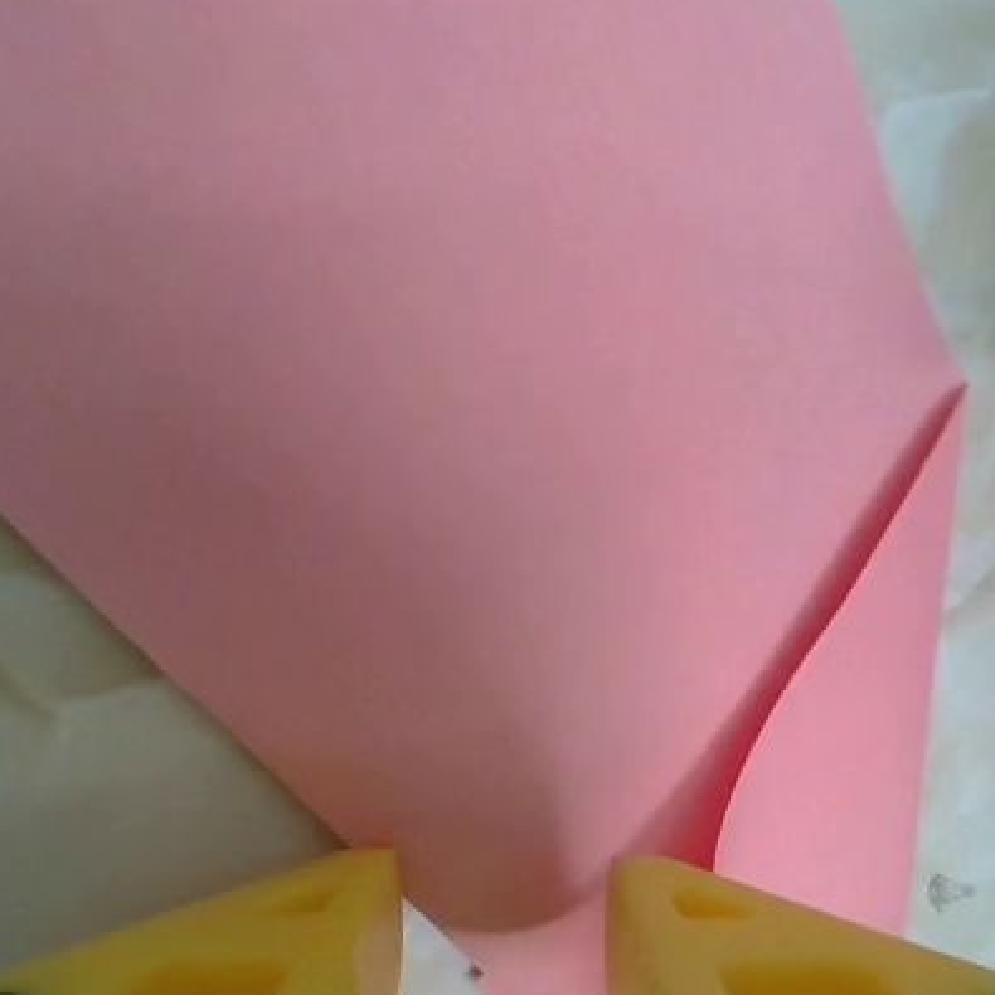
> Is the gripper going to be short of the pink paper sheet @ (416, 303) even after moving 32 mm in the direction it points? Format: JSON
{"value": false}
